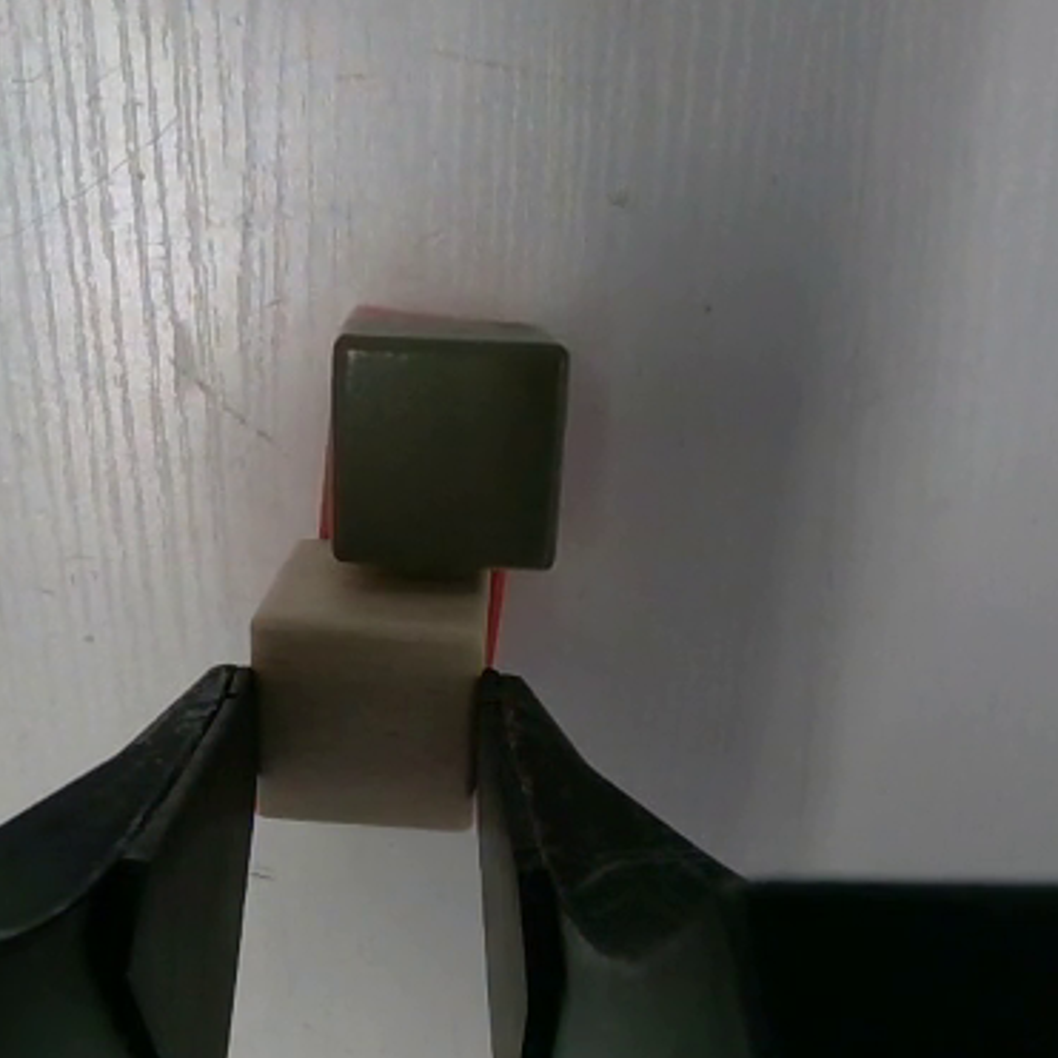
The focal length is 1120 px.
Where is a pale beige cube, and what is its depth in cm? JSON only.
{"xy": [366, 705], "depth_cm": 14.4}
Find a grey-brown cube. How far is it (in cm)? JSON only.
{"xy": [449, 440], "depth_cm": 13.9}
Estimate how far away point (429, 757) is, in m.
0.146
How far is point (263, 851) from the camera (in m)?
0.224
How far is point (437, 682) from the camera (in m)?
0.143
